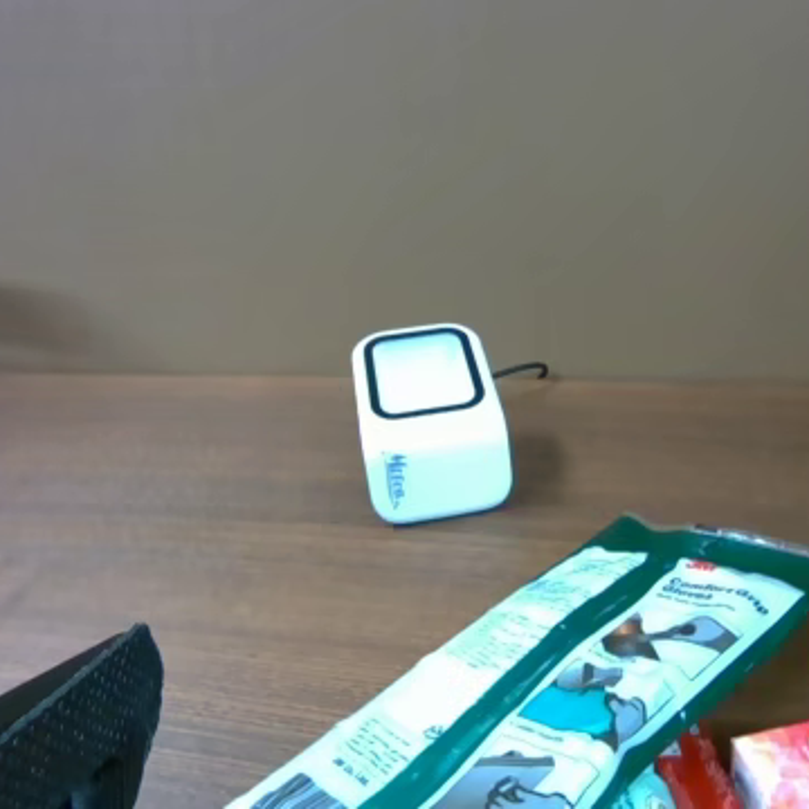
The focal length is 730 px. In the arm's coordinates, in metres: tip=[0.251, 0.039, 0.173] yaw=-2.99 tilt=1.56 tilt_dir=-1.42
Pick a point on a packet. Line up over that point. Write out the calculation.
Packet: pixel (526, 720)
Spot straight below the gripper: below the image
Gap right in the image: about -0.004 m
Gap up in the image: about 0.123 m
Image right, in the arm's axes = (cos(yaw), sin(yaw)) = (cos(-2.99), sin(-2.99)) = (-0.989, -0.151)
Image up, in the arm's axes = (-sin(yaw), cos(yaw)) = (0.151, -0.989)
Move = gap right * image right + gap up * image up = -0.004 * (-0.989, -0.151) + 0.123 * (0.151, -0.989) = (0.023, -0.121) m
Goal = tip + move = (0.251, 0.039) + (0.023, -0.121) = (0.274, -0.082) m
Distance to move = sqrt(0.023^2 + (-0.121)^2) = 0.123 m
Lined up to begin with (within 0.02 m)? 0.123 >= 0.02, so no
